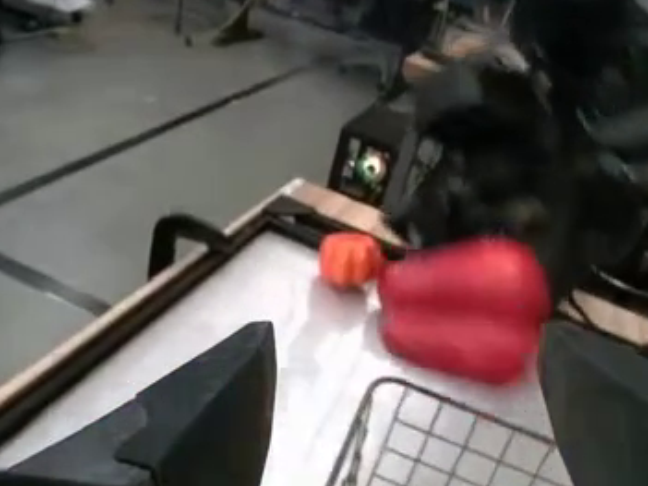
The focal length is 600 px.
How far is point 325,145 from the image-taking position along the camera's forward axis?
3.53m

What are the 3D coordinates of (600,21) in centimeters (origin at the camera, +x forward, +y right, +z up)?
(28.8, 13.6, 10.9)

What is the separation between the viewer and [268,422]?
0.10 metres

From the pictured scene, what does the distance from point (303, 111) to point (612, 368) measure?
395.0cm

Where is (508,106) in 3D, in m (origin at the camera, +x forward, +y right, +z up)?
(0.287, 0.090, 0.067)

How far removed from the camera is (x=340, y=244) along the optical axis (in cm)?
75.0

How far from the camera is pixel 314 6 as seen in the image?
4.85 m

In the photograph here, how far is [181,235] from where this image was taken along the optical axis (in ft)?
2.48

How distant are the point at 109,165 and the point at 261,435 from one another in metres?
2.83

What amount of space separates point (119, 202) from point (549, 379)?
8.361ft

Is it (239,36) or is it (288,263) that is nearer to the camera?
(288,263)

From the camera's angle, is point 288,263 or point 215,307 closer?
point 215,307

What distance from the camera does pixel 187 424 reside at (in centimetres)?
6.9

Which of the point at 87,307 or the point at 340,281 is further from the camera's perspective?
the point at 87,307

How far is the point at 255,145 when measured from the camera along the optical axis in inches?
130.86

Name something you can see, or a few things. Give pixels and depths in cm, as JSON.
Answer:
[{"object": "table", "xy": [200, 368], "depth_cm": 8.5}]

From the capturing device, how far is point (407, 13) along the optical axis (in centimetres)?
460.2

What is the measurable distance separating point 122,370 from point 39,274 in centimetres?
159.3
